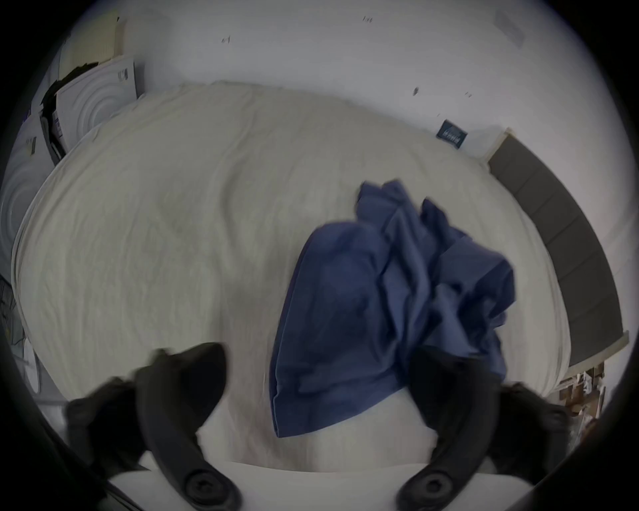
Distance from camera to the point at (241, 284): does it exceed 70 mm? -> Yes.
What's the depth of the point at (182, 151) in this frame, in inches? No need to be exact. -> Approximately 9 in.
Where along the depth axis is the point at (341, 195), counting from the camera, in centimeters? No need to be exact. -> Approximately 24 cm.
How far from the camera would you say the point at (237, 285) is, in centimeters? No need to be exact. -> Approximately 15 cm.
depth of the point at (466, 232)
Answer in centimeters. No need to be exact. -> Approximately 29 cm.
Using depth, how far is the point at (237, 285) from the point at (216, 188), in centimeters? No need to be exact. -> Approximately 13 cm.
